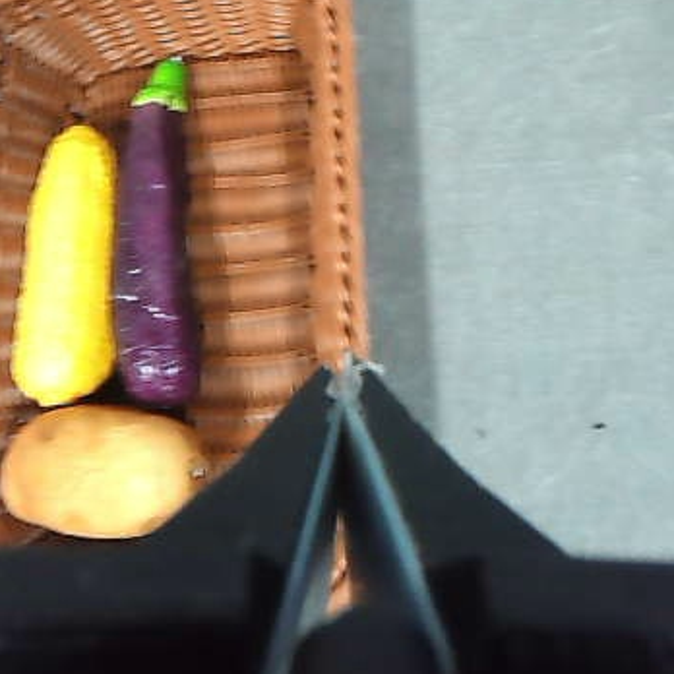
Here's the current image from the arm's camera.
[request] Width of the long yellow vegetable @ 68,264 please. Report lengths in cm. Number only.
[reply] 4.1
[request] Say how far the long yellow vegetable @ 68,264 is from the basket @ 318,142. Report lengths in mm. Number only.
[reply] 127
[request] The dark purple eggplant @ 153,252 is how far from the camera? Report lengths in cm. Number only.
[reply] 39.4
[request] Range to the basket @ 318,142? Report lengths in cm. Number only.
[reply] 40.5
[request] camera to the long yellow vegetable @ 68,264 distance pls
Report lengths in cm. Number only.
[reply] 39.8
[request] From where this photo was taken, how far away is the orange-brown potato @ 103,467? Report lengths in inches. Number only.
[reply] 14.3
